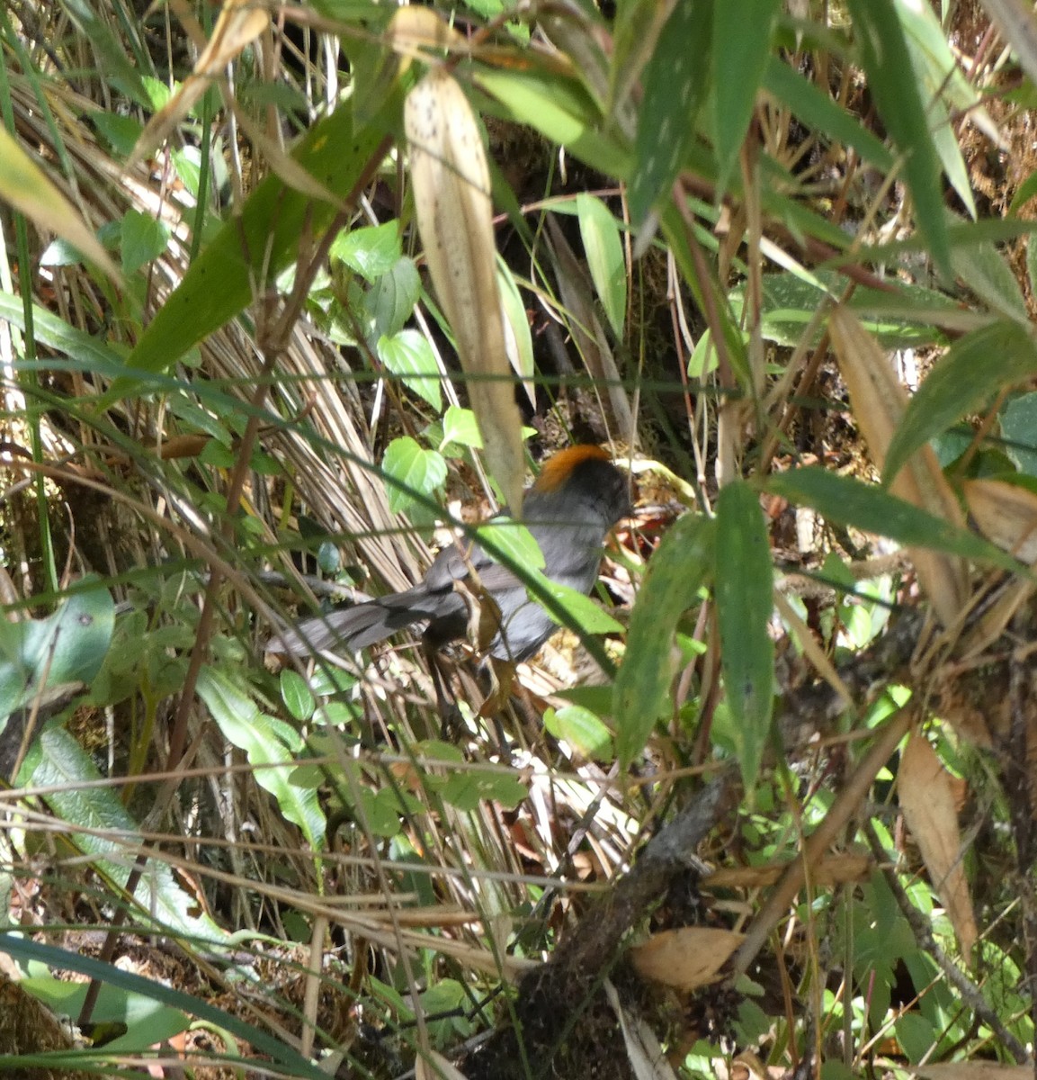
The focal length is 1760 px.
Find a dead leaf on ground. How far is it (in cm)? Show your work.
Location: (938, 832)
Edge pixels: (912, 734), (968, 955)
Apparent span = √((968 - 912)² + (955 - 734)²) = 228 px
Real span ≈ 10.7 cm
Depth = focal length × real span / apparent span = 1760 × 10.7 / 228 = 82.6 cm
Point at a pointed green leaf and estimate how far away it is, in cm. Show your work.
Location: (883, 515)
Edge pixels: (773, 476), (1027, 571)
Apparent span = √((1027 - 773)² + (571 - 476)²) = 271 px
Real span ≈ 11.2 cm
Depth = focal length × real span / apparent span = 1760 × 11.2 / 271 = 72.7 cm
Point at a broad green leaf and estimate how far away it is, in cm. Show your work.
Location: (746, 621)
Edge pixels: (739, 481), (750, 794)
Apparent span = √((750 - 739)² + (794 - 481)²) = 313 px
Real span ≈ 12.8 cm
Depth = focal length × real span / apparent span = 1760 × 12.8 / 313 = 72.0 cm
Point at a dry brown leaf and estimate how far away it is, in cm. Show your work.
Location: (465, 259)
Edge pixels: (430, 71), (514, 508)
Apparent span = √((514 - 430)² + (508 - 71)²) = 445 px
Real span ≈ 18.5 cm
Depth = focal length × real span / apparent span = 1760 × 18.5 / 445 = 73.2 cm
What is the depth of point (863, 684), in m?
0.823
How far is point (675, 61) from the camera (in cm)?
69.2
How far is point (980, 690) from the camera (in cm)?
80.3
